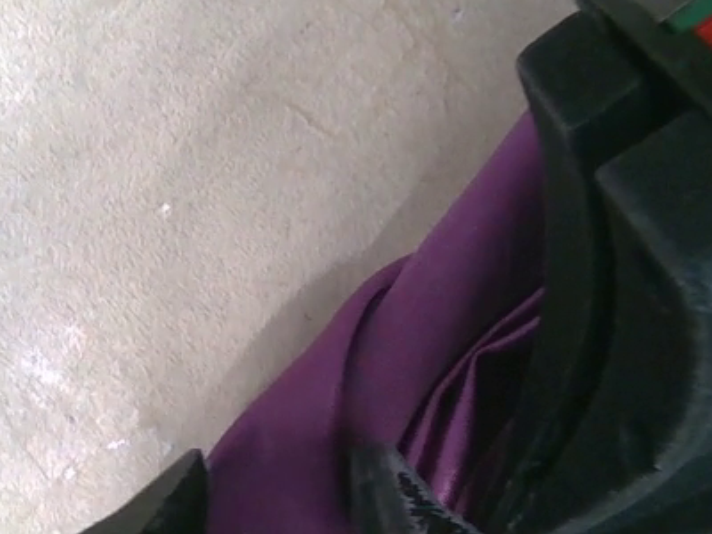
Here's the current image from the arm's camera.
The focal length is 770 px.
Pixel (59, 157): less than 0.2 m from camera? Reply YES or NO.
YES
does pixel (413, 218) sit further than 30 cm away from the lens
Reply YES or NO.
NO
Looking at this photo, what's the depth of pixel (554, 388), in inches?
5.0 in
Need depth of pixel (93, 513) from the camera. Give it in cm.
16.3 cm
